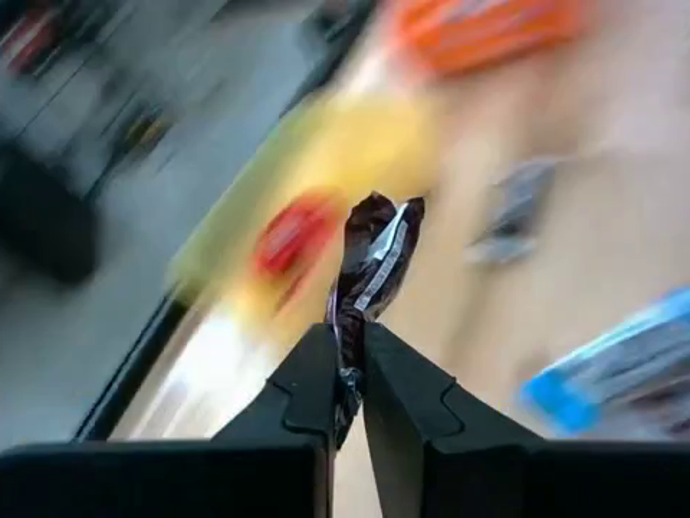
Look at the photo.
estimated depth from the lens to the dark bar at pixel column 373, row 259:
11.3cm
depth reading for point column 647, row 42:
36.0cm
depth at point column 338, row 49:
52.6cm
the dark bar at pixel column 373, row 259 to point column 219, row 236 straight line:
27.0cm
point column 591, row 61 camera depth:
37.4cm
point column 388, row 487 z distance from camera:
7.8cm
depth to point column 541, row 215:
31.2cm
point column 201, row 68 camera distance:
312.7cm
